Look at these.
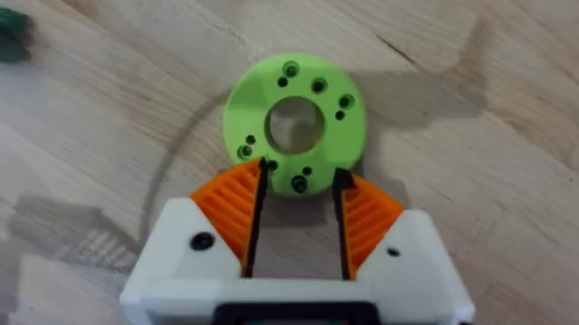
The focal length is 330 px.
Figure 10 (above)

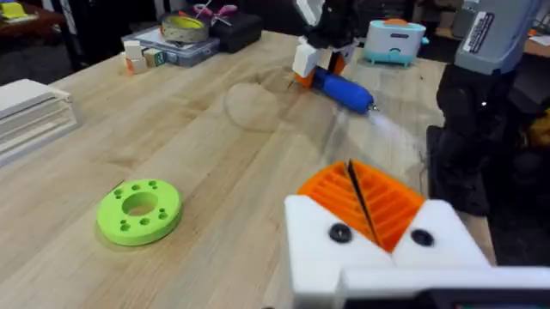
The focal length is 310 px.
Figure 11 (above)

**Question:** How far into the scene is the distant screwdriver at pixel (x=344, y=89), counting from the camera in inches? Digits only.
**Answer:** 23.0

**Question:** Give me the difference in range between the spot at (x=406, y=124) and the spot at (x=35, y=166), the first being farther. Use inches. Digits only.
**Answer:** 5.9

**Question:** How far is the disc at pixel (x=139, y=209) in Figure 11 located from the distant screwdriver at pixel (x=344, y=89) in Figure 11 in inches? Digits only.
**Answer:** 16.0

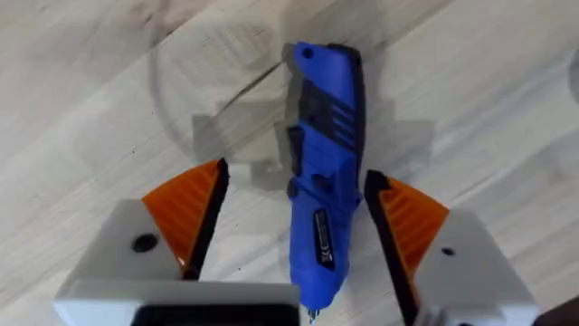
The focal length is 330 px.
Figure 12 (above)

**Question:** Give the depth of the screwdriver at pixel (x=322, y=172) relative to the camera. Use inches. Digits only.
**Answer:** 8.8

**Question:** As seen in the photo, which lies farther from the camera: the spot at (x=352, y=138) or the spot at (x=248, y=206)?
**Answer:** spot at (x=248, y=206)

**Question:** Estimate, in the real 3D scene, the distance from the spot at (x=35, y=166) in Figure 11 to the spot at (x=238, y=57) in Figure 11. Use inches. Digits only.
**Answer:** 19.7

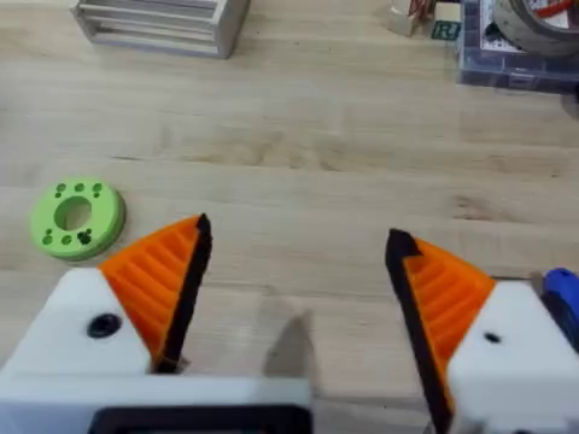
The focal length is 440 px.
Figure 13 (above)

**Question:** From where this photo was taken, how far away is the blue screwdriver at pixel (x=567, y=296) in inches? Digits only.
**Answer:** 14.5

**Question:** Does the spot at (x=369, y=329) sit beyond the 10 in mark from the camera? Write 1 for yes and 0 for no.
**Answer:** 1

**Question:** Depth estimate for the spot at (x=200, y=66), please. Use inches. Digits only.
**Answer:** 21.0

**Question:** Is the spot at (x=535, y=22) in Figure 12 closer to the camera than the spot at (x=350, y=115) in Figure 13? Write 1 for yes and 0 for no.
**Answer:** 1

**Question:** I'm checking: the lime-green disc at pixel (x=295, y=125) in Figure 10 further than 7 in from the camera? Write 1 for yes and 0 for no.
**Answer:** 1

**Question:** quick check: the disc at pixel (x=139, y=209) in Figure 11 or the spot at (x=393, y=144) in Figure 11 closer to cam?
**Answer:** disc at pixel (x=139, y=209) in Figure 11

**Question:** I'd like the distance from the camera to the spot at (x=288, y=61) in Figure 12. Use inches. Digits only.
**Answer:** 9.2

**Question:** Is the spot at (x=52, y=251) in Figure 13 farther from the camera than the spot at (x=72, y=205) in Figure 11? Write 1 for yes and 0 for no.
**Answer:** 1

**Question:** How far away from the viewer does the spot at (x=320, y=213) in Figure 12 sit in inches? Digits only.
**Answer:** 9.0

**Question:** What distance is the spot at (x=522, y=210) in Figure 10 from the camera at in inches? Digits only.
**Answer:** 8.9

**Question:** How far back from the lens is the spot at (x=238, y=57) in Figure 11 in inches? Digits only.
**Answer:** 30.5

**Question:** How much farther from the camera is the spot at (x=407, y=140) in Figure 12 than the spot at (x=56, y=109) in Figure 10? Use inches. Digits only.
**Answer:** 1.7

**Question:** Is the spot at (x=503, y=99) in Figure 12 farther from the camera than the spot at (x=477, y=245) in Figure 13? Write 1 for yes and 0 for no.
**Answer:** 0

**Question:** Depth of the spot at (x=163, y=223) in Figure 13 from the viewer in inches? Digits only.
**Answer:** 17.9

